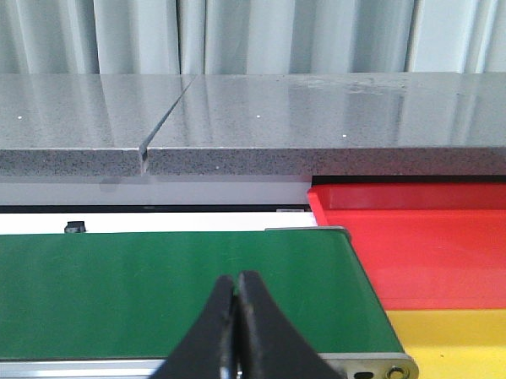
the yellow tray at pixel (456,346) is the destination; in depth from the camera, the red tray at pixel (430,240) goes closer
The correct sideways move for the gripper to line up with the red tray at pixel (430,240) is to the right.
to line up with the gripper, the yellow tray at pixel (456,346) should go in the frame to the left.
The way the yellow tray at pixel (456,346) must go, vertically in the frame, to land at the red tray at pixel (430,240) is up.
